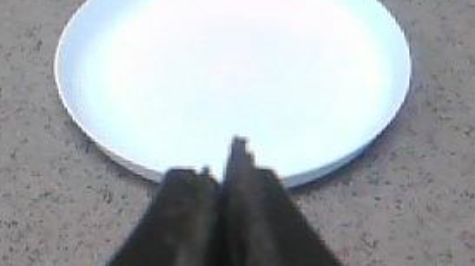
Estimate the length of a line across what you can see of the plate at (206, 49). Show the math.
Real size ≈ 18.2 cm
Opposite edges: (55, 58), (409, 76)
Apparent size = √((409 − 55)² + (76 − 58)²) = 354 px
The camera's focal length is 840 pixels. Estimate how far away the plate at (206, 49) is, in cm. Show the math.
Depth = focal length × real size / apparent size = 840 × 18.2 / 354 = 43.2 cm
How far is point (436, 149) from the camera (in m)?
0.414
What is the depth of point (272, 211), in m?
0.106
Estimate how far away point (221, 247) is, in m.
0.113
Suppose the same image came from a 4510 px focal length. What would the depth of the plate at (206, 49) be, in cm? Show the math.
Depth = focal length × real size / apparent size = 4510 × 18.2 / 354 = 231.9 cm
